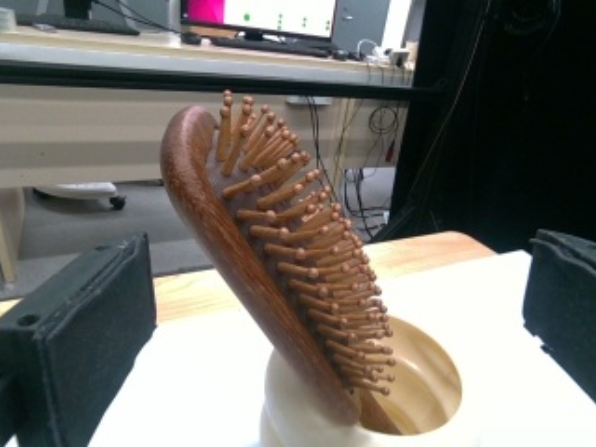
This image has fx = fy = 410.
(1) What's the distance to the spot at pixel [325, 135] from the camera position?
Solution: That's 60.4 inches.
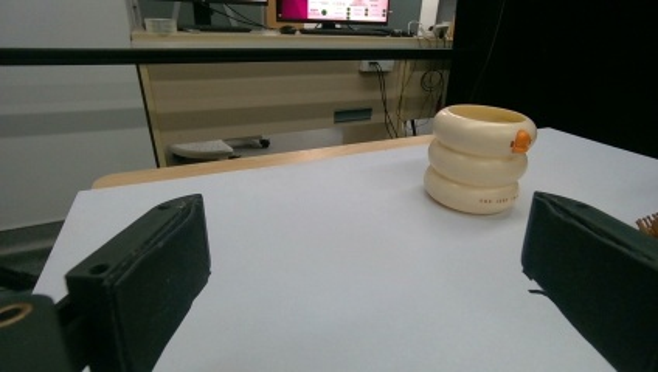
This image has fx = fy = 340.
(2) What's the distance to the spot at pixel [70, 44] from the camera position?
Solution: That's 43.0 inches.
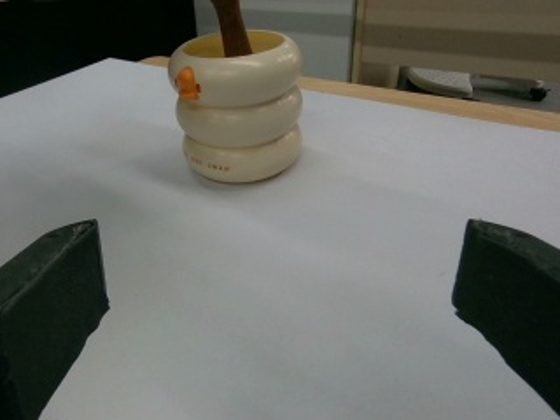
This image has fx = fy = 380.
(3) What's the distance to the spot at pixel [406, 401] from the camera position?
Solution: That's 6.8 inches.
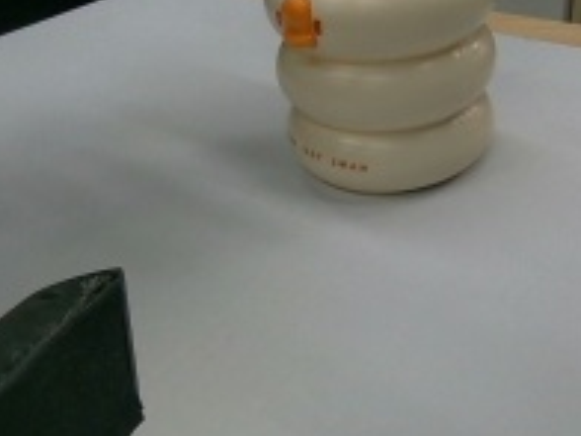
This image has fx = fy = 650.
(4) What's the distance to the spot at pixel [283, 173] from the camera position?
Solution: That's 13.2 inches.
